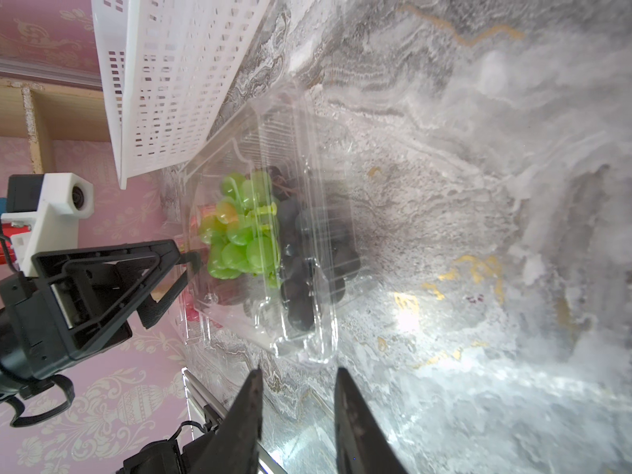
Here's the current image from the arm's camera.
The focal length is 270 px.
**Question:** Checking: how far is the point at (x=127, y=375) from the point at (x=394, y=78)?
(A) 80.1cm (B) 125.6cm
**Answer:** A

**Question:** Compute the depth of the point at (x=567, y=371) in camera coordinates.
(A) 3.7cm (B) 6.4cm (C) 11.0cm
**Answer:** C

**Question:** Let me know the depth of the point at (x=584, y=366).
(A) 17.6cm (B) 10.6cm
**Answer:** B

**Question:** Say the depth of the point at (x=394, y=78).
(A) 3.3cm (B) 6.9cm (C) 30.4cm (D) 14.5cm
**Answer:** D

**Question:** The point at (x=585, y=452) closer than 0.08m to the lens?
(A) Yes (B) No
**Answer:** B

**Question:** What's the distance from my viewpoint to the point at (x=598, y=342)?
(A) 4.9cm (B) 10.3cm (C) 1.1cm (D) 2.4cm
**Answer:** B

